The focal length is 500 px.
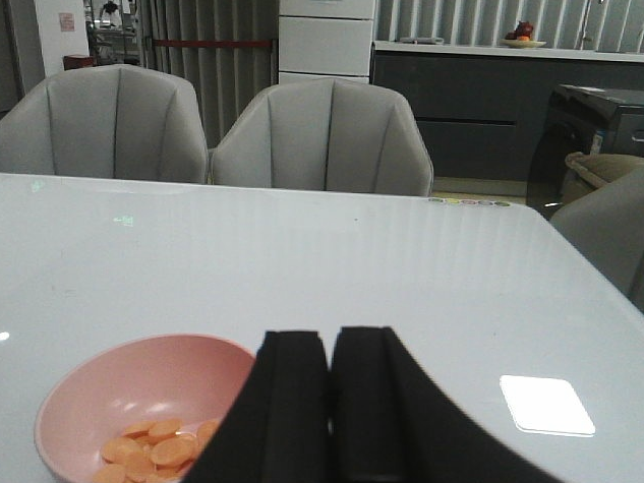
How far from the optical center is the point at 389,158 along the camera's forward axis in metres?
1.115

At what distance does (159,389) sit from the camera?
36.0 cm

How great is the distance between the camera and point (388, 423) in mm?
89

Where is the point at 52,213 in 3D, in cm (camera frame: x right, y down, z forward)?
(-39.7, -4.2, 74.0)

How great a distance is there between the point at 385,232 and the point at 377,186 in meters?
0.419

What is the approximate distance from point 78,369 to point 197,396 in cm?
8.2

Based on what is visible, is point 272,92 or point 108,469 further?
point 272,92

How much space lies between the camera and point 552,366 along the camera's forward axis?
0.456m

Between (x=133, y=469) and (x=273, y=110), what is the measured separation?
3.159 feet

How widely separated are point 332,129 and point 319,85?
0.363ft

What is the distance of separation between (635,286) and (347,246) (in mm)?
448

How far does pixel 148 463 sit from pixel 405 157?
2.889 ft

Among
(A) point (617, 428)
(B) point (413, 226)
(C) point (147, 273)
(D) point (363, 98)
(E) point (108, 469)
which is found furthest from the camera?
(D) point (363, 98)

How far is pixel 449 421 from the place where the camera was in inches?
3.19

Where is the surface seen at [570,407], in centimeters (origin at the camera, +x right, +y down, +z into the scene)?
(19.8, 13.2, 40.8)

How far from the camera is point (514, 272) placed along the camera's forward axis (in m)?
0.636

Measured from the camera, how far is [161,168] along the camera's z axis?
1.165 meters

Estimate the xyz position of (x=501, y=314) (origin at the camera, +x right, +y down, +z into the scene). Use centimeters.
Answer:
(18.9, 7.7, 53.5)

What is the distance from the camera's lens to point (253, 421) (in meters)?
0.083

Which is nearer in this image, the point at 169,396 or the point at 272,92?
the point at 169,396

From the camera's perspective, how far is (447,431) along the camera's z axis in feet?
0.257

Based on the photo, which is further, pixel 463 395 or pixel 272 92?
pixel 272 92

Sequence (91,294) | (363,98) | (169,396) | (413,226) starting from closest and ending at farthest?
1. (169,396)
2. (91,294)
3. (413,226)
4. (363,98)
